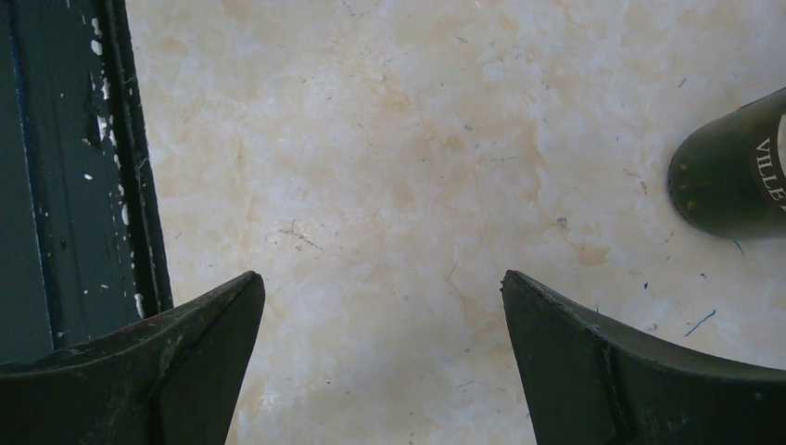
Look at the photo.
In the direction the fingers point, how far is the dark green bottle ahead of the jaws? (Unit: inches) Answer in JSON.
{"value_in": 2.5}
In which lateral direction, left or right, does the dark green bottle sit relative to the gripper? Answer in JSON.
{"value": "right"}
